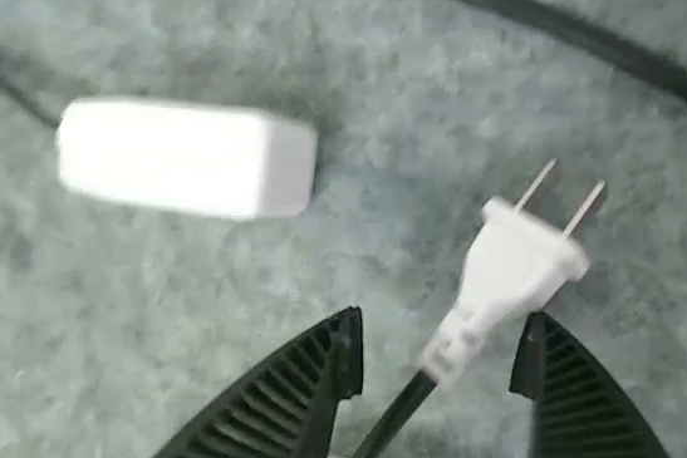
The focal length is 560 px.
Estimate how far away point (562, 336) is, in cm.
11.6
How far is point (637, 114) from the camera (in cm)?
12.6
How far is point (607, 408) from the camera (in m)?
0.10
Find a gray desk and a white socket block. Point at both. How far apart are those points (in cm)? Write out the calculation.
Gray desk: at (151, 350), depth ≈ 15.1 cm
White socket block: at (189, 161), depth ≈ 11.5 cm
Difference in the image plane ≈ 5.2 cm
Depth difference = 15.1 - 11.5 = 3.6 cm
Straight-line distance = √(difference in the image plane² + depth difference²) = √(5.2² + 3.6²) = 6.3 cm
